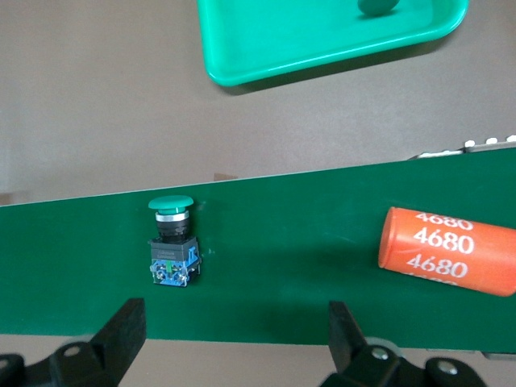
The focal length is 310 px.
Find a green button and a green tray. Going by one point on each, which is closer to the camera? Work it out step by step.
Green button: pixel (167, 205), depth ~ 27.8 cm
Green tray: pixel (260, 39), depth ~ 34.3 cm
Comparison: 27.8 < 34.3
Answer: green button
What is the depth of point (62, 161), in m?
0.423
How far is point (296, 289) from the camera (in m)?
0.268
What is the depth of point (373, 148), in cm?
31.6
